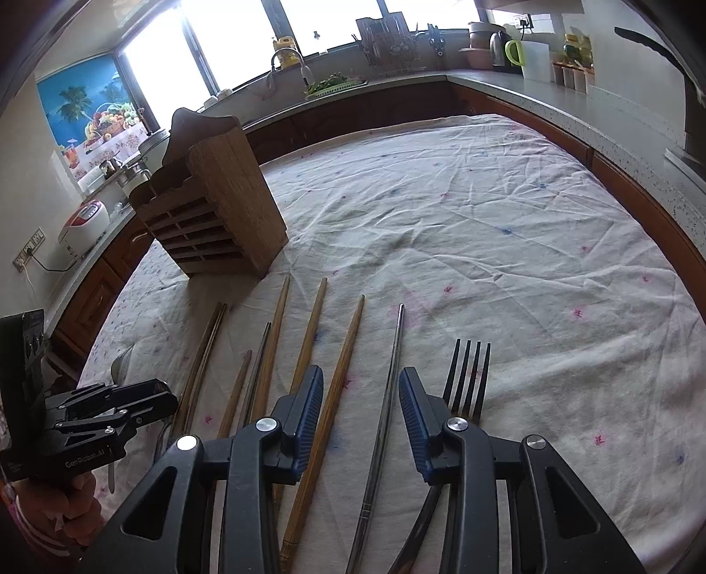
front-most of point [296, 467], point [539, 278] ... point [296, 467]
point [380, 506] camera distance ... 0.104 meters
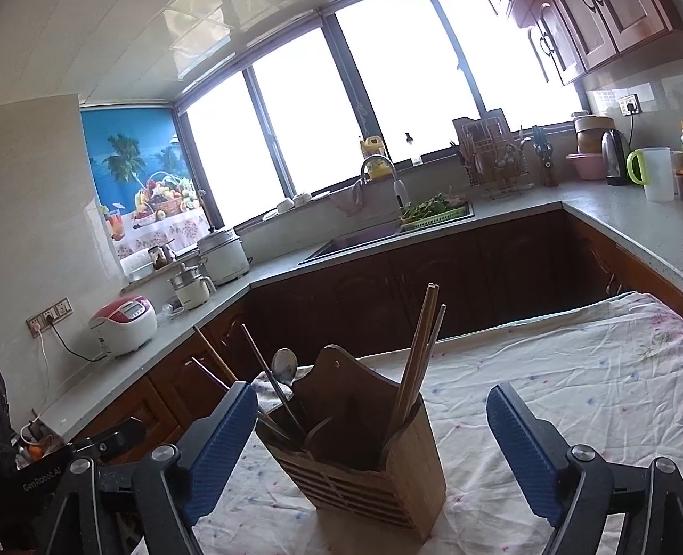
front-most of point [312, 210], point [332, 334] ... point [332, 334]
point [99, 289] camera distance ... 1.319 meters
